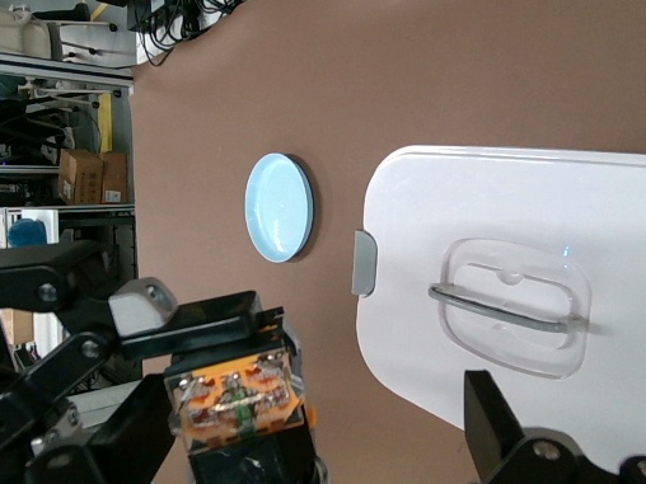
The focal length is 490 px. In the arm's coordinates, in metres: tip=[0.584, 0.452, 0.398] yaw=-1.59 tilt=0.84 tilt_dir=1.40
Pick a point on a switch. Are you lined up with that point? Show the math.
Switch: at (237, 399)
Going straight down, the gripper lands at: (318, 380)
Error right in the image ≈ -0.003 m
Error up in the image ≈ 0.002 m
Image right, in the arm's axes = (cos(yaw), sin(yaw)) = (cos(-1.59), sin(-1.59)) = (-0.019, -1.000)
Image up, in the arm's axes = (-sin(yaw), cos(yaw)) = (1.000, -0.019)
Move = error right * image right + error up * image up = -0.003 * (-0.019, -1.000) + 0.002 * (1.000, -0.019) = (0.002, 0.003) m
Goal = tip + move = (0.584, 0.452) + (0.002, 0.003) = (0.586, 0.455) m
Length of the move = sqrt(0.002^2 + 0.003^2) = 0.004 m
Lined up (within 0.02 m)? 0.004 < 0.02, so yes
